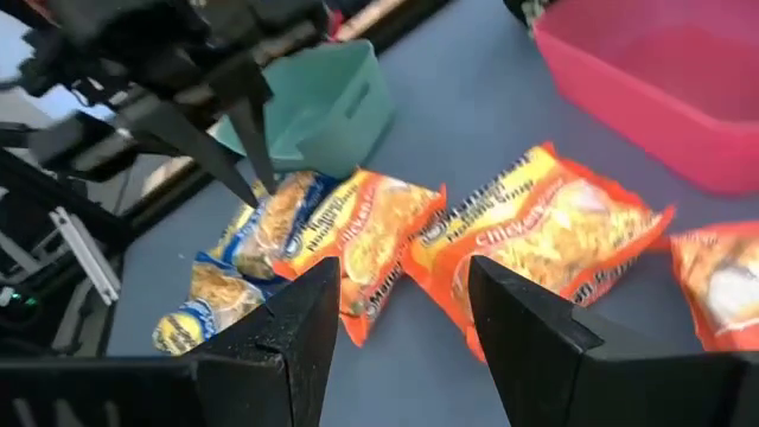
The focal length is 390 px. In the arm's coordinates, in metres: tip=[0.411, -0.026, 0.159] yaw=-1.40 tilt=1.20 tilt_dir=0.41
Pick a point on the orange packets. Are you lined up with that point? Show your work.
Orange packets: pixel (540, 237)
Spot straight below the gripper: (546, 425)
Offset right in the image ~ 0.031 m
Offset up in the image ~ 0.083 m
Image right, in the arm's axes = (cos(yaw), sin(yaw)) = (cos(-1.40), sin(-1.40)) = (0.170, -0.985)
Image up, in the arm's axes = (-sin(yaw), cos(yaw)) = (0.985, 0.170)
Move = offset right * image right + offset up * image up = 0.031 * (0.170, -0.985) + 0.083 * (0.985, 0.170) = (0.087, -0.016) m
New position = tip + move = (0.411, -0.026) + (0.087, -0.016) = (0.498, -0.042) m
Distance to move = sqrt(0.087**2 + (-0.016)**2) = 0.088 m
Lined up (within 0.02 m)? 0.088 >= 0.02, so no
